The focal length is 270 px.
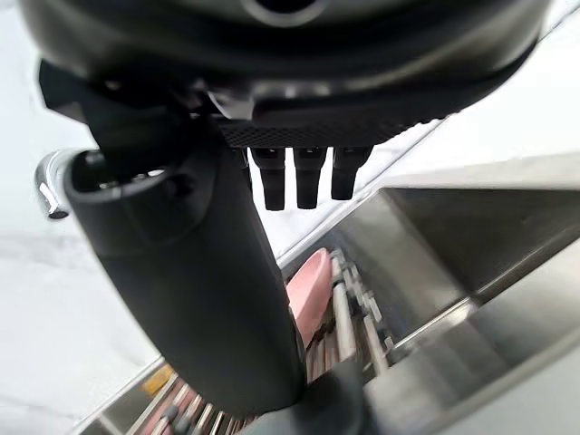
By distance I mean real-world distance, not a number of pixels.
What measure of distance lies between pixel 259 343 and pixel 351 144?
0.060 metres

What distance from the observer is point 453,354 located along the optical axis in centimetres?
7.8

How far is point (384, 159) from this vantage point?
517 millimetres

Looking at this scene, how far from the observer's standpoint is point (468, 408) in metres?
0.069

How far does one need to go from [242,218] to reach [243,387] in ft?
0.167

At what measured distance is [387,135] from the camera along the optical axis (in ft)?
0.239

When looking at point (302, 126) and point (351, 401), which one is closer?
point (302, 126)

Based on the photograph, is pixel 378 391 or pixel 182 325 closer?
pixel 182 325

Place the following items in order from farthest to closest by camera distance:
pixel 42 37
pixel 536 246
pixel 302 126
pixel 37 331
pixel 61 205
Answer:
pixel 37 331
pixel 61 205
pixel 536 246
pixel 302 126
pixel 42 37

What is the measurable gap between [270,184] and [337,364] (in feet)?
0.299

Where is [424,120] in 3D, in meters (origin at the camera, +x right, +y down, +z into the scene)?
(0.030, -0.023, 0.062)

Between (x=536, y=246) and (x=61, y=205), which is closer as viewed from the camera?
(x=536, y=246)

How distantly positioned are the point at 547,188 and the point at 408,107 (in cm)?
12.2

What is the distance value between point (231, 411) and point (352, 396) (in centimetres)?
4.2

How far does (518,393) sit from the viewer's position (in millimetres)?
64

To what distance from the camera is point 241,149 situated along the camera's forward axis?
0.094 meters

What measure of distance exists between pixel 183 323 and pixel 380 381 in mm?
70

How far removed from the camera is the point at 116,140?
5.0 centimetres

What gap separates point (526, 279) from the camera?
8.2 cm

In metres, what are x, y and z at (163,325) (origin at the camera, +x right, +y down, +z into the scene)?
(-0.029, 0.023, 0.061)

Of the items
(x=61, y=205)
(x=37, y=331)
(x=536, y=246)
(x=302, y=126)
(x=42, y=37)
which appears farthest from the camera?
(x=37, y=331)

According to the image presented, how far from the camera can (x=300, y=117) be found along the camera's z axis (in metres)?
0.061

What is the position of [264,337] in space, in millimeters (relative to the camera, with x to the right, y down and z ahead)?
(-8, 31, 73)
